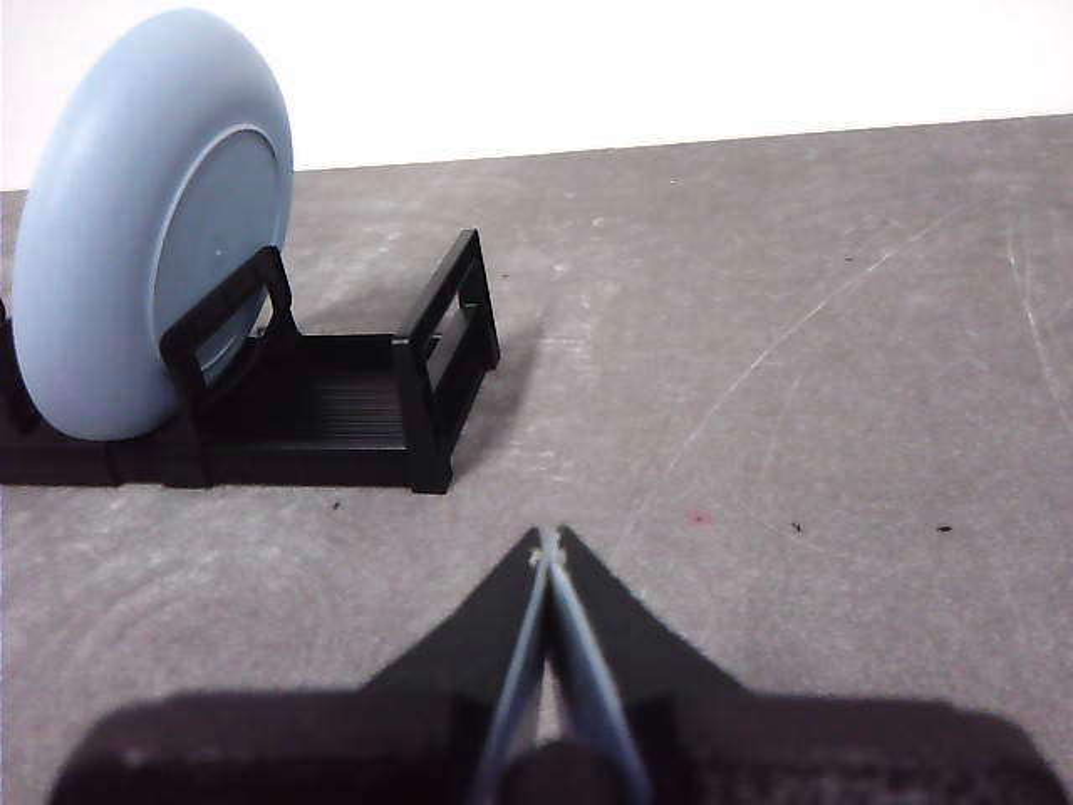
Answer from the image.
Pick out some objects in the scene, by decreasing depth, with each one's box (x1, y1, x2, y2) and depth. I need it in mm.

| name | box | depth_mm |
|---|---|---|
| black dish rack | [0, 230, 500, 493] | 396 |
| light blue plate | [12, 10, 293, 439] | 284 |

